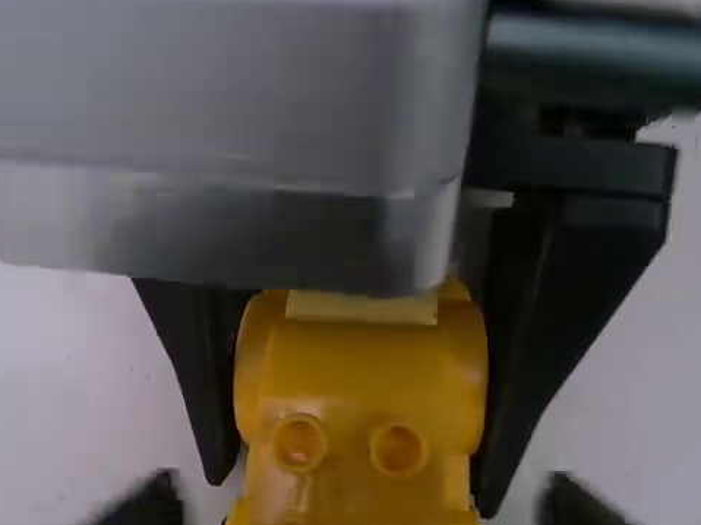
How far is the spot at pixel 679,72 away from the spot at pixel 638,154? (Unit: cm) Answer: Approximately 2.3 cm
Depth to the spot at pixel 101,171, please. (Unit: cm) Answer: Approximately 6.4 cm
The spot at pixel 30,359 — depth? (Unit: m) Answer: Approximately 0.160 m
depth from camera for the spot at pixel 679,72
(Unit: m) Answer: Approximately 0.073 m
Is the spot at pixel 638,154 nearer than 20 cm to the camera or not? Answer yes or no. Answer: Yes
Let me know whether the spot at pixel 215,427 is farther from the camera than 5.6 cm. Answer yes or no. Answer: Yes
